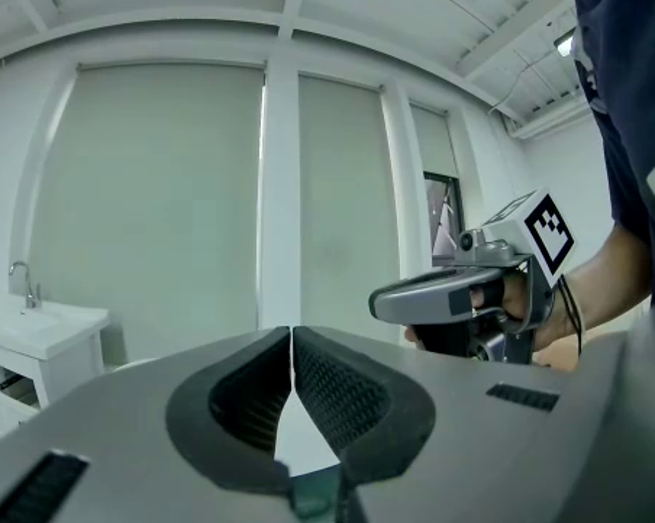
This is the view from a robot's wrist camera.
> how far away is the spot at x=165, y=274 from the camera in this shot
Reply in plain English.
It's roughly 101.8 centimeters from the lens.
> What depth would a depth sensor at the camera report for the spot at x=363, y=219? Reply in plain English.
That's 150.3 centimeters.
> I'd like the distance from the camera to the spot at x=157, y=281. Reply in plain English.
Roughly 99.9 centimeters.
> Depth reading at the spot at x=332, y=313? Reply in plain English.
Roughly 142.3 centimeters from the viewpoint.
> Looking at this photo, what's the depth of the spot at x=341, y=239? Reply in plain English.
About 143.6 centimeters.
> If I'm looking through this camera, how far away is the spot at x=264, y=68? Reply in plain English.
Close to 118.1 centimeters.
